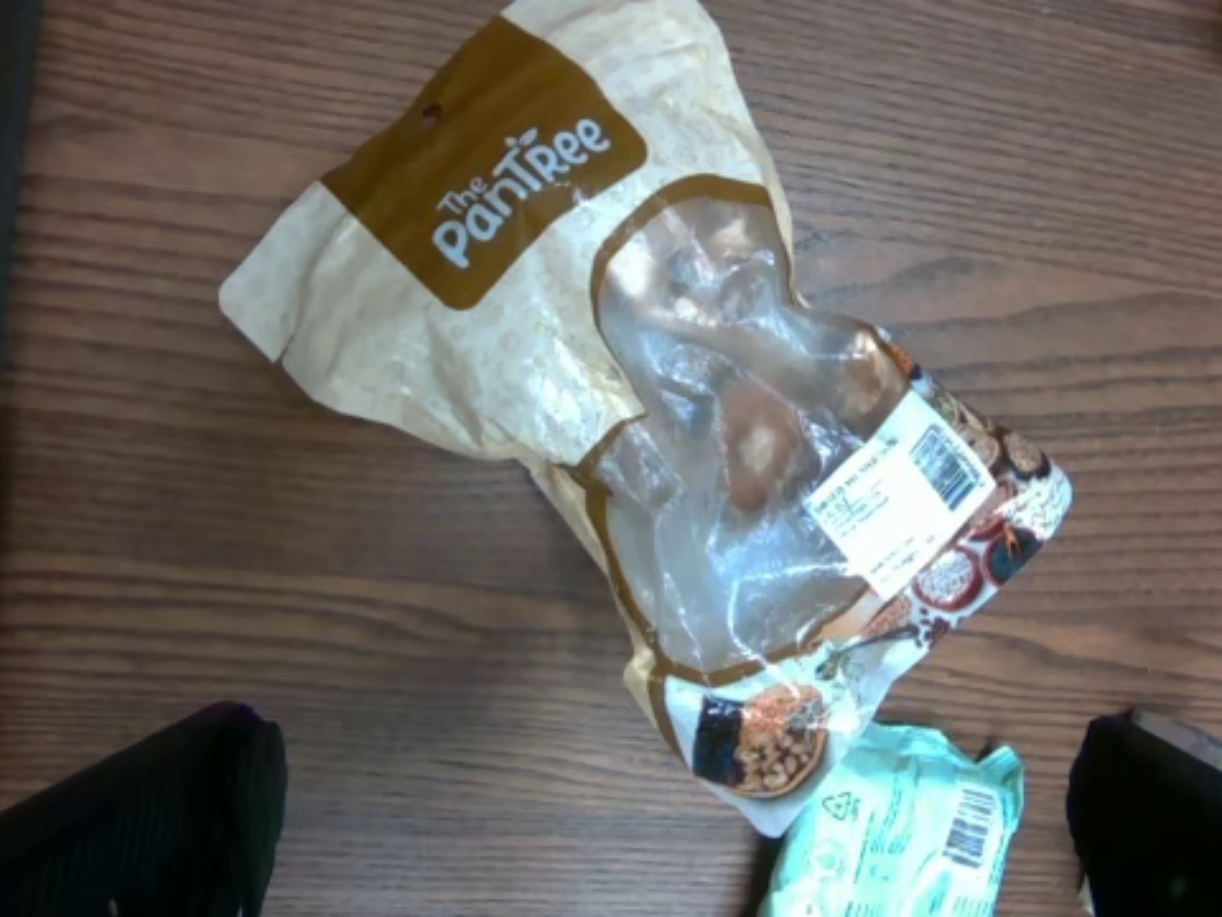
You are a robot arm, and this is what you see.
- Compare the white barcode label near x=897, y=500 with the snack bag near x=510, y=291: which one is closer to the camera?
A: the white barcode label B: the snack bag
- B: the snack bag
- How much jaw opening does the white barcode label near x=897, y=500 require?
A: 46 millimeters B: 11 millimeters C: 23 millimeters D: 5 millimeters
- A: 46 millimeters
- how far away is the snack bag near x=510, y=291 from the little green packet near x=907, y=824
A: 915 millimeters B: 93 millimeters C: 200 millimeters D: 428 millimeters
- C: 200 millimeters
